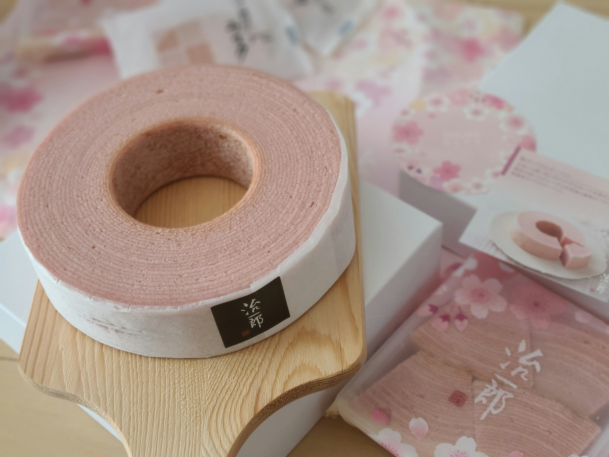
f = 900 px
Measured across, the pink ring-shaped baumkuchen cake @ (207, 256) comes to 14.3 cm.
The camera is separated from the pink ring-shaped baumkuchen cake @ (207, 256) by 37.8 cm.
